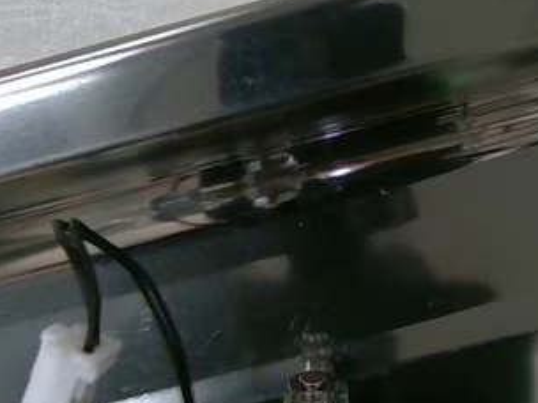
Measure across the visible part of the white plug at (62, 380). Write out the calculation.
Actual size: about 1.1 cm
Edge pixels: (35, 367), (93, 396)
Apparent size = sqrt((93 - 35)^2 + (396 - 367)^2) = 65 px
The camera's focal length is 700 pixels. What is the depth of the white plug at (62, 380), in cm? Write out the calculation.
Depth = focal length * actual size / apparent size = 700 * 1.1 / 65 = 11.8 cm
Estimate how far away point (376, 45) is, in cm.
7.8
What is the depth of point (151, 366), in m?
0.112
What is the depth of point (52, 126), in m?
0.078
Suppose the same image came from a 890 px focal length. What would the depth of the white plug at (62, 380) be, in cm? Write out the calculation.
Depth = focal length * actual size / apparent size = 890 * 1.1 / 65 = 15.1 cm
